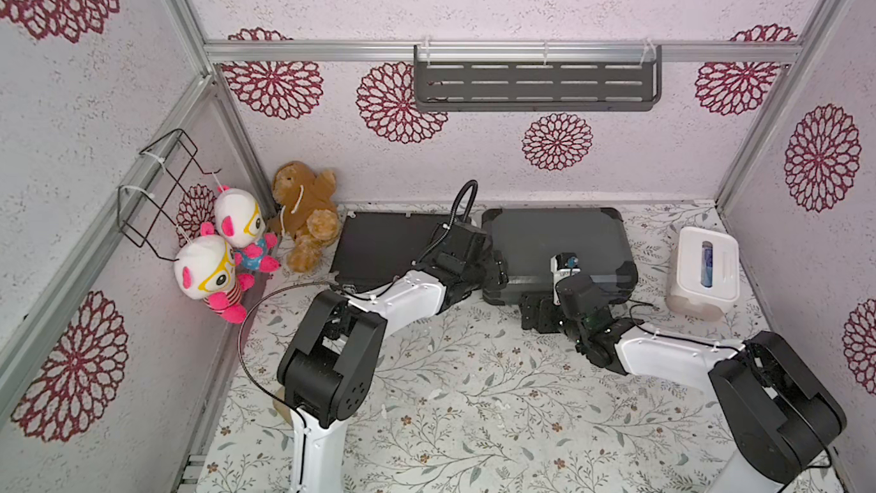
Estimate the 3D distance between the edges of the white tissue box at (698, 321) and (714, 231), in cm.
20.6
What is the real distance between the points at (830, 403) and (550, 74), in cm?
71.7
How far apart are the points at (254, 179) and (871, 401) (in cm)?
135.0
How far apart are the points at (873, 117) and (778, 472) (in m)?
0.67
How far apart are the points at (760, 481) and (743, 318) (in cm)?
56.4
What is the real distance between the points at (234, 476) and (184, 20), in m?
0.83
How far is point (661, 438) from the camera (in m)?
0.86
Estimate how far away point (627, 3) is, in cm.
90.0
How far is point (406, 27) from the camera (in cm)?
92.7
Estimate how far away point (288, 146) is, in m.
1.14
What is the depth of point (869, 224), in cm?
83.1
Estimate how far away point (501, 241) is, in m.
1.05
